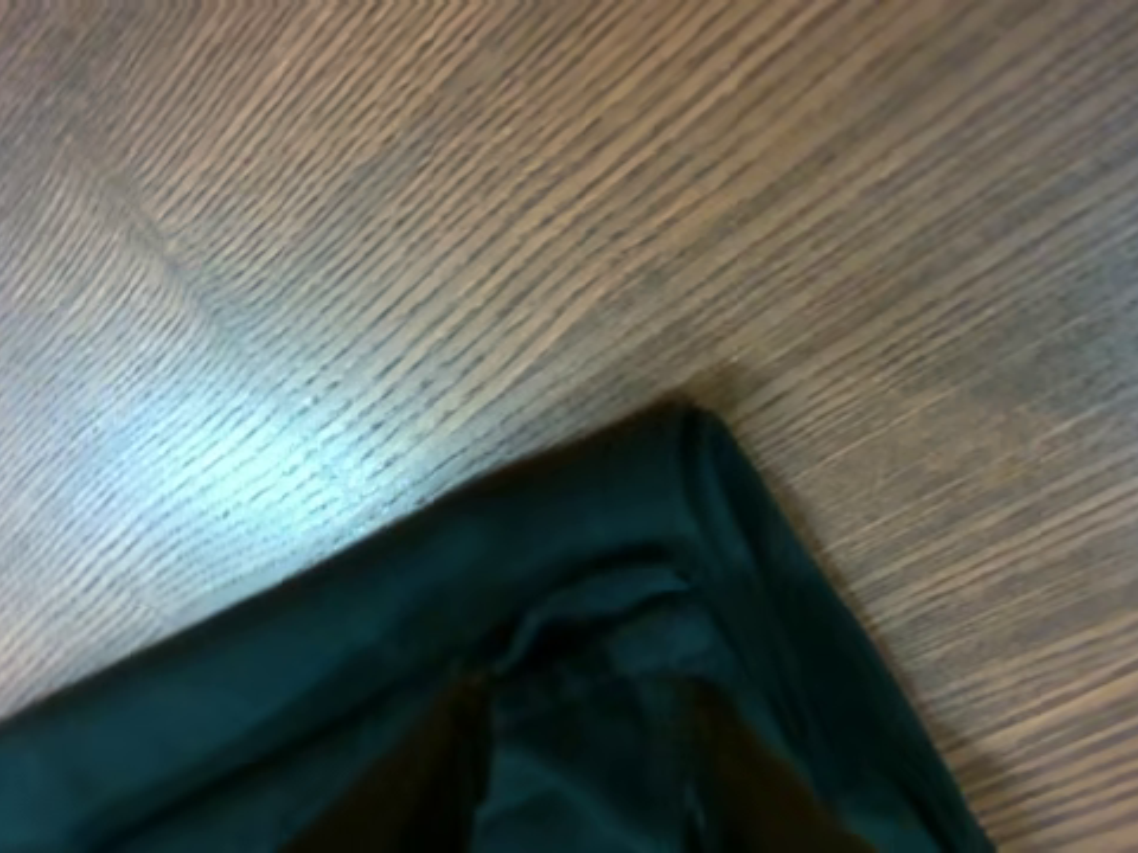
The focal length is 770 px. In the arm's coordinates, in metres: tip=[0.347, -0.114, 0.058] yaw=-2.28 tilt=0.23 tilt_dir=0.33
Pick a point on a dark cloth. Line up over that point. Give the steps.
Dark cloth: at (603, 579)
Spot straight below the gripper: (640, 505)
Error right in the picture: about -0.008 m
Error up in the picture: about -0.019 m
Picture right, in the arm's axes = (cos(yaw), sin(yaw)) = (cos(-2.28), sin(-2.28)) = (-0.651, -0.759)
Picture up, in the arm's axes = (-sin(yaw), cos(yaw)) = (0.759, -0.651)
Move = error right * picture right + error up * picture up = -0.008 * (-0.651, -0.759) + (-0.019) * (0.759, -0.651) = (-0.009, 0.018) m
Target = tip + move = (0.347, -0.114) + (-0.009, 0.018) = (0.338, -0.096) m
Length of the move = sqrt((-0.009)^2 + 0.018^2) = 0.02012 m
Lined up to begin with (within 0.02 m)? 0.02012 >= 0.02, so no
